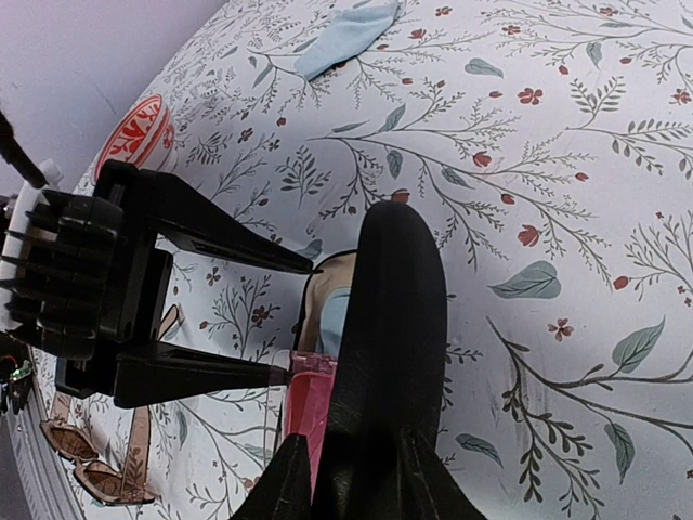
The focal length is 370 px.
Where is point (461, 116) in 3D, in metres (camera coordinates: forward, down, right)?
(0.217, -0.090, 0.072)

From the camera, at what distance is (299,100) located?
29.8 cm

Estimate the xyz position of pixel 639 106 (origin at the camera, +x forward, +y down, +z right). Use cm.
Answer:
(16.3, -9.2, 17.8)

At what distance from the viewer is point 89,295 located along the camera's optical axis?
0.207 ft

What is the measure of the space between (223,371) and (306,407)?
0.043 metres

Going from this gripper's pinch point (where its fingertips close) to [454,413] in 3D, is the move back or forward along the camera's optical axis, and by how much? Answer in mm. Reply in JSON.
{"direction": "forward", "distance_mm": 58}

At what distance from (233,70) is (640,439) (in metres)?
0.486

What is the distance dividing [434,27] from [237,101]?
20.8 cm

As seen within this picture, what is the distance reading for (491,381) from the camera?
0.150 m

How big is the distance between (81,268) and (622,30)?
0.336 meters

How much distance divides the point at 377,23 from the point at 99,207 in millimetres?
318

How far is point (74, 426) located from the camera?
9.60 inches

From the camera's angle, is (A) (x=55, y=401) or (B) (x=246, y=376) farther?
(A) (x=55, y=401)

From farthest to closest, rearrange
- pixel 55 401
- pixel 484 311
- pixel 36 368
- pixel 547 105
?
pixel 36 368 > pixel 55 401 > pixel 547 105 > pixel 484 311

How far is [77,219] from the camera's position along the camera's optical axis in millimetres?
60

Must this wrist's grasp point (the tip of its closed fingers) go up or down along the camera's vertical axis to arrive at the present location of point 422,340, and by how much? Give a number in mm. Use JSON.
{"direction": "up", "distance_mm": 28}

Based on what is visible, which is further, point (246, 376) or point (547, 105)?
point (547, 105)

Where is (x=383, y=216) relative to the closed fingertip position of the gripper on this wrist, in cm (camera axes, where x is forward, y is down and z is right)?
(2.4, -6.6, 1.0)

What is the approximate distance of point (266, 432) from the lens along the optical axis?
186 millimetres

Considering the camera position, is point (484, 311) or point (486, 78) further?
point (486, 78)

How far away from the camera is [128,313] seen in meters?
0.130

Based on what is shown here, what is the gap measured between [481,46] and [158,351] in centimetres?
28.9

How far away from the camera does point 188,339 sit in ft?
0.786

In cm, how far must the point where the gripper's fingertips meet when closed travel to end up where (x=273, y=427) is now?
11.0

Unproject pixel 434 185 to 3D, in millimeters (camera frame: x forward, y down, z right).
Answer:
(205, -41, 50)

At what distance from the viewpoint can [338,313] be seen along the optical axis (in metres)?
0.178

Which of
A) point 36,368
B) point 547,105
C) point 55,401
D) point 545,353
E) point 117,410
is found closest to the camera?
point 545,353
